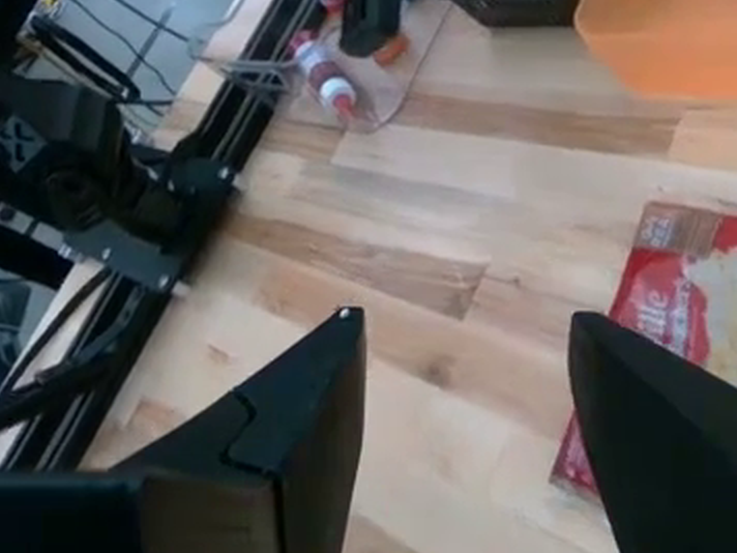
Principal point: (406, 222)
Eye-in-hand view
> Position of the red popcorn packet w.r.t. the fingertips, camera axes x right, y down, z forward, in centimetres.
(15.3, 1.0, 22.5)
